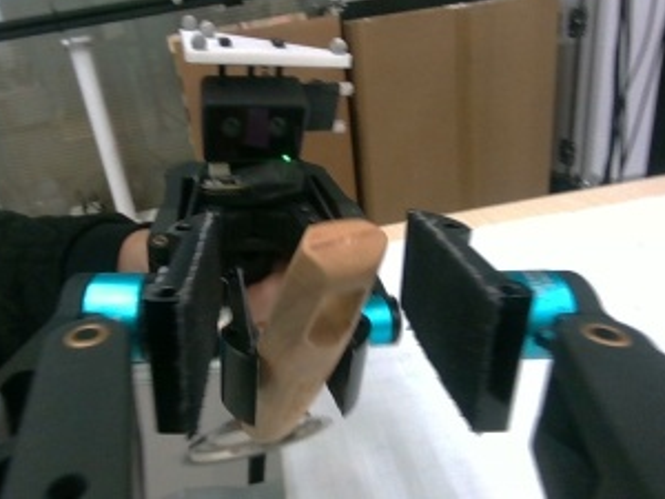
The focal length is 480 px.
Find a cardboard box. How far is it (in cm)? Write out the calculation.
Location: (455, 63)
Opposite edges: (358, 123), (553, 95)
Span in the image = √((553 − 358)² + (123 − 95)²) = 197 px
Physical span ≈ 73.6 cm
Distance from the camera = focal length × physical span ÷ span in the image = 480 × 73.6 ÷ 197 = 179.3 cm
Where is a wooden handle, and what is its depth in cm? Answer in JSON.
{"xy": [311, 324], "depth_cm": 10.6}
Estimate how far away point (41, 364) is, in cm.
6.2
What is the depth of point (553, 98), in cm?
178.9
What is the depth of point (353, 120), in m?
1.894
